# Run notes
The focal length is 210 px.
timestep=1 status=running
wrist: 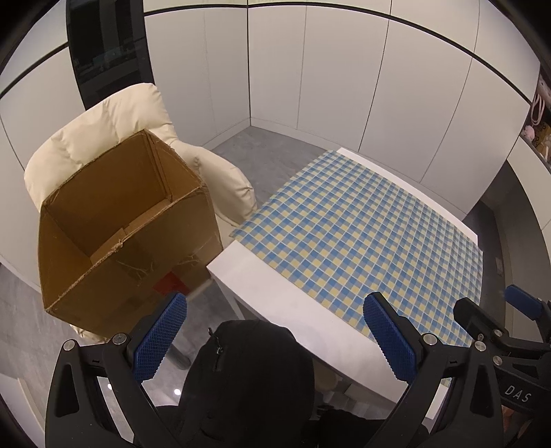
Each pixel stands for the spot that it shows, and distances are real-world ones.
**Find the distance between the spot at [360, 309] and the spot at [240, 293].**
21.1 centimetres

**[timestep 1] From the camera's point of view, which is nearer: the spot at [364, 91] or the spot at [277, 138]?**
the spot at [364, 91]

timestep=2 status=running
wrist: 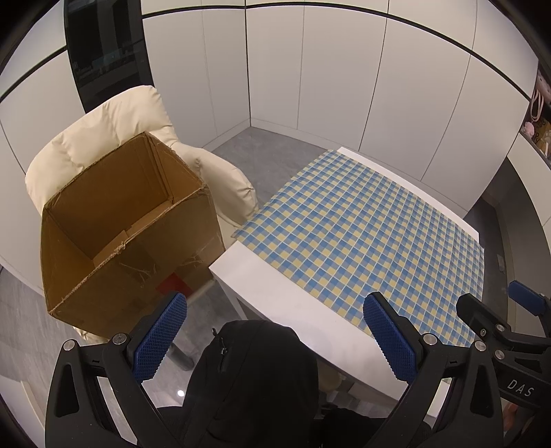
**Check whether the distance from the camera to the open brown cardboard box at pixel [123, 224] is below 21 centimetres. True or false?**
false

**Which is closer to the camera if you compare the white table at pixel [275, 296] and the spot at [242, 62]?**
the white table at pixel [275, 296]

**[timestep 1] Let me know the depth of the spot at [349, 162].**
57.1 centimetres

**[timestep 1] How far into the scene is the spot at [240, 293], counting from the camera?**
34.9 centimetres

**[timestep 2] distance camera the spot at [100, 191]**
34.6 centimetres

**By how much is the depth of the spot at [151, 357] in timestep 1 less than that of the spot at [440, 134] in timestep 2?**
75.4 centimetres

